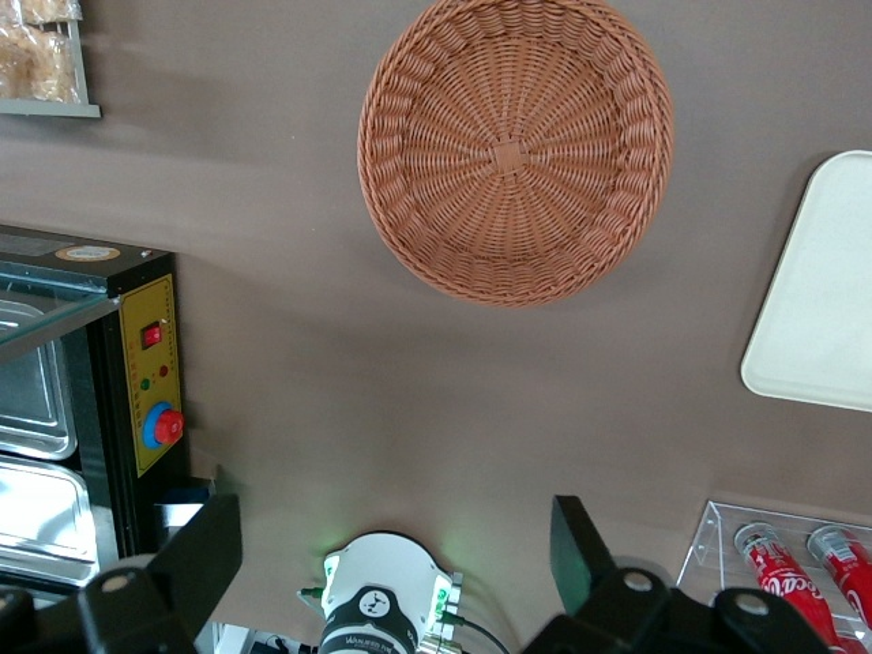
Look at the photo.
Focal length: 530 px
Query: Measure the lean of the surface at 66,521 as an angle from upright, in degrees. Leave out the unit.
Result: 88
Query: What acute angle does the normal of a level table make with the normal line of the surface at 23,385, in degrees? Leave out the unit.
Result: 4
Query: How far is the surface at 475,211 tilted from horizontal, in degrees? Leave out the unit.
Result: 2
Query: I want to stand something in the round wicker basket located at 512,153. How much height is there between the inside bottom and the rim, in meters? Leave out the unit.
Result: 0.047
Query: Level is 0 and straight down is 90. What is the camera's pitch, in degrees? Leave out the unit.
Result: 68
